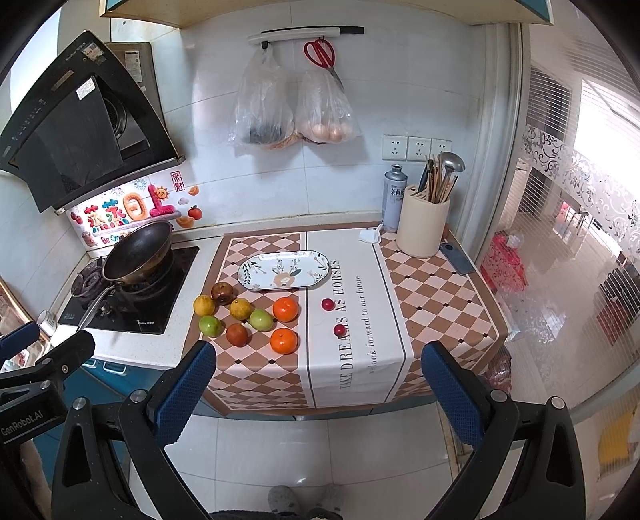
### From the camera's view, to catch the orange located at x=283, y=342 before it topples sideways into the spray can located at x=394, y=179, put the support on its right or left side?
Right

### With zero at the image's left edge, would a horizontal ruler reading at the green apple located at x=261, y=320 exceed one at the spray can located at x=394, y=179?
No

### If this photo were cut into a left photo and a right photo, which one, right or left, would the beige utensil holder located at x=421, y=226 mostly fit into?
Right

